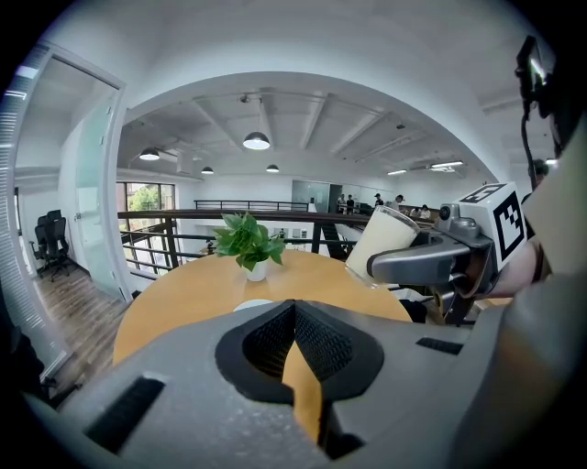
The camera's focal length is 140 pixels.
The camera is separated from the point at (244,161) by 18.2 ft.
The camera is separated from the point at (359,290) by 1.7 ft.
The distance between the camera and the point at (248,293) comes out to 1.5 ft.
distance from the point at (371,157) to the point at (381,171) is roughly 4.8 ft
The point at (365,144) lies at roughly 13.9 ft from the camera.
The distance between the camera and the point at (356,136) comes out to 12.2 ft.
The distance separating the point at (244,161) and the point at (248,293) is roughly 21.0 ft.
A string stretched from the point at (356,136) to the point at (365,144) would measure 2.8 ft.
